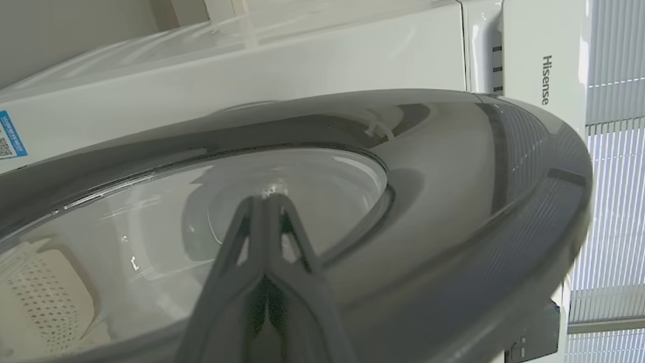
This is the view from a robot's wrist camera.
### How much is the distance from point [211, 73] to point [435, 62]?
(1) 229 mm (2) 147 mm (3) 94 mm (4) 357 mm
1

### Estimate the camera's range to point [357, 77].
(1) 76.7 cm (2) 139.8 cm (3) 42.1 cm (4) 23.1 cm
3

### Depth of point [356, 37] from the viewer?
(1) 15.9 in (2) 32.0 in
1

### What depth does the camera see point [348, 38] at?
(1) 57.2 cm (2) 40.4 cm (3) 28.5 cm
2

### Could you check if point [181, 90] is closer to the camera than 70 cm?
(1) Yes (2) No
1

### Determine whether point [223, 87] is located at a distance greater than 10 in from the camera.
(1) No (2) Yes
2

